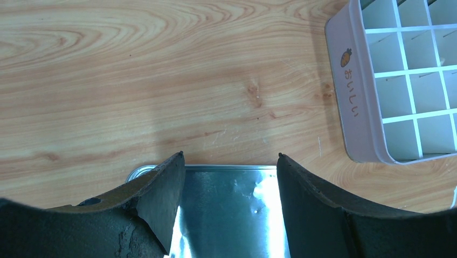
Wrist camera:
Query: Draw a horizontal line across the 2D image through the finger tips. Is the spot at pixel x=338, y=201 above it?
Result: No.
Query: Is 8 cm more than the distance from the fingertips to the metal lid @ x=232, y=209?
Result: No.
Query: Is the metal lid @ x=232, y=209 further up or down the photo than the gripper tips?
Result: Down.
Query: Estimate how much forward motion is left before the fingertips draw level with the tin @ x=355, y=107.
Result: 9.5 cm.
